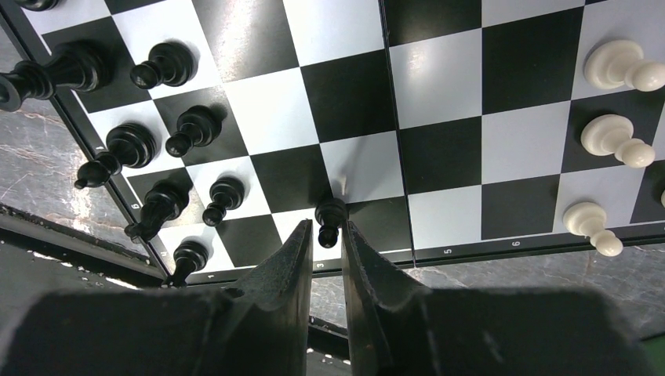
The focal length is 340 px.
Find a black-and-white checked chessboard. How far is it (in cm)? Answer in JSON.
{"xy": [407, 106], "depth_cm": 13.0}
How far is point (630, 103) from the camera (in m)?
0.12
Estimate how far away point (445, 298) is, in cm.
3.4
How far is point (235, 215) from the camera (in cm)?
16.6
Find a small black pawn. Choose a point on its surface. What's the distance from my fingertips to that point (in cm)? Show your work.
Where the fingertips would meet: pixel (326, 228), depth ≈ 14.9 cm
Small black pawn: pixel (167, 68), depth ≈ 11.9 cm
Ahead = object depth - fingertip depth = 11.9 - 14.9 = -3.0 cm
Right of the fingertips ≈ -5.6 cm
Down from the fingertips ≈ -6.0 cm
Distance = √(ahead² + right² + down²) = √((-3.0)² + (-5.6)² + (-6.0)²) = 8.7 cm
